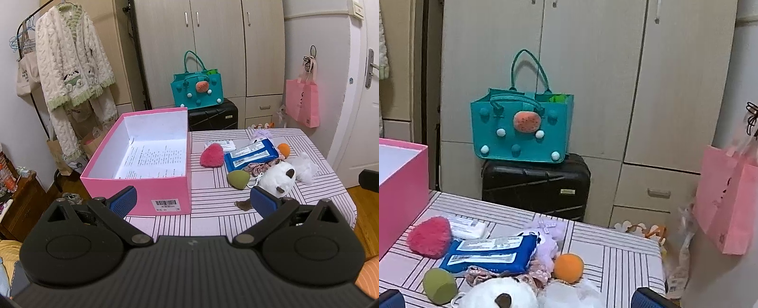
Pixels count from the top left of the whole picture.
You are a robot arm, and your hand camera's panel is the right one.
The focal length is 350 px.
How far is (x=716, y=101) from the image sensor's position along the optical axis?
48.57 inches

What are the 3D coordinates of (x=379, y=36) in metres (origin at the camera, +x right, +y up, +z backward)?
(-0.661, 0.456, -1.106)

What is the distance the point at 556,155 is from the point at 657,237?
21.49 inches

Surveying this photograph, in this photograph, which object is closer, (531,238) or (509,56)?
(531,238)

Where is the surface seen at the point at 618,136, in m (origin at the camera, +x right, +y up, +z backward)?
(0.181, 0.067, -1.279)

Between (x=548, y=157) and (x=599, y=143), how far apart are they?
25.8cm

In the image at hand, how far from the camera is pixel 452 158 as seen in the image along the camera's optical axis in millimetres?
1285

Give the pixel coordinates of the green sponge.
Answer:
(439, 285)

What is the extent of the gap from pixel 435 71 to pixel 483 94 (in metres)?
0.24

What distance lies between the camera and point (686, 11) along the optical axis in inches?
44.20

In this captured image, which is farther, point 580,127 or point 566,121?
point 580,127

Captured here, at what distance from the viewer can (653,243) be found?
0.58 metres

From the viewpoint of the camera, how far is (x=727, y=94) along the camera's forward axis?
1240 mm

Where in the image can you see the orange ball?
[568, 266]

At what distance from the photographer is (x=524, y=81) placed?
1196 mm

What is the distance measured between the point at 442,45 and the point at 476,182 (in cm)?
53.3

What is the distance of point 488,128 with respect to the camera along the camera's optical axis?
3.489 ft

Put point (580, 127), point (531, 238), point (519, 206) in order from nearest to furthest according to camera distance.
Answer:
point (531, 238)
point (519, 206)
point (580, 127)

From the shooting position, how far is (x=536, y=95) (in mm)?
1149
